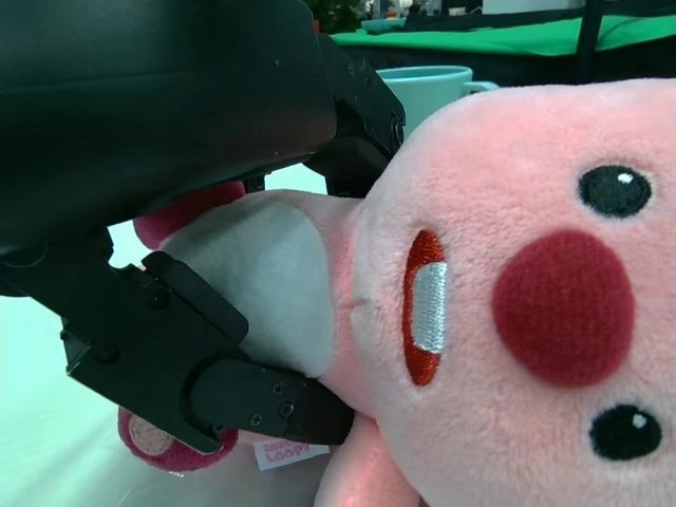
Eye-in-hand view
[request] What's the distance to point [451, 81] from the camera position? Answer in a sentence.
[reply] The image puts point [451, 81] at a depth of 224 mm.
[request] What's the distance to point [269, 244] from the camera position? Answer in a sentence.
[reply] The image puts point [269, 244] at a depth of 96 mm.
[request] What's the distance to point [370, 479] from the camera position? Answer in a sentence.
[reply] The image puts point [370, 479] at a depth of 91 mm.
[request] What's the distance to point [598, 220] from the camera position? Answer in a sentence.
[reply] The image puts point [598, 220] at a depth of 62 mm.
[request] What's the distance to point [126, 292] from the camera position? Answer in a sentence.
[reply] The image puts point [126, 292] at a depth of 78 mm.
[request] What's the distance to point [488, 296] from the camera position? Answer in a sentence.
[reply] The image puts point [488, 296] at a depth of 66 mm.
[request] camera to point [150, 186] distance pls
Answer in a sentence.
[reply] In this image, the depth of point [150, 186] is roughly 65 mm.
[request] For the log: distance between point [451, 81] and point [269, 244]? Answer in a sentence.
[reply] The estimated distance from point [269, 244] to point [451, 81] is 174 mm.
